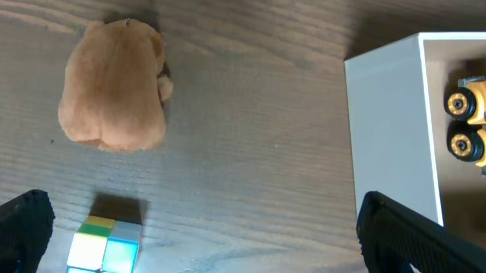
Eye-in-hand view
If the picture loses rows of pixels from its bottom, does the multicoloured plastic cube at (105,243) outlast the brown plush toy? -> no
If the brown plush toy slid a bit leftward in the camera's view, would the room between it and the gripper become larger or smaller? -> larger
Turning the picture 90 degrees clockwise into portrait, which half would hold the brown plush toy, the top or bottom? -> top
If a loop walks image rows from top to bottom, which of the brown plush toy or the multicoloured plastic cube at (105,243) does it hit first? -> the brown plush toy
